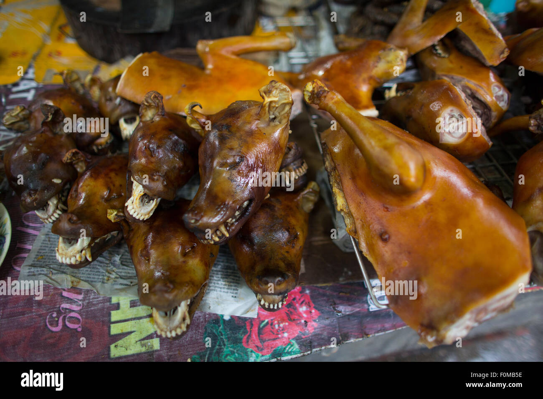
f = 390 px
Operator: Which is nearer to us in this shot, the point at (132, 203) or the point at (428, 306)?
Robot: Pretty sure it's the point at (428, 306).
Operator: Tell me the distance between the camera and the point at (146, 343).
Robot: It's 539 millimeters away.
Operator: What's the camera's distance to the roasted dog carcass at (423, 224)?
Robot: I'd say 442 millimeters.
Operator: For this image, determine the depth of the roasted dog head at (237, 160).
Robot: Close to 450 millimeters.
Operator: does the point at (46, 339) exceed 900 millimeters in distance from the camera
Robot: No.
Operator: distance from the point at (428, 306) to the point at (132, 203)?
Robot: Roughly 367 millimeters.
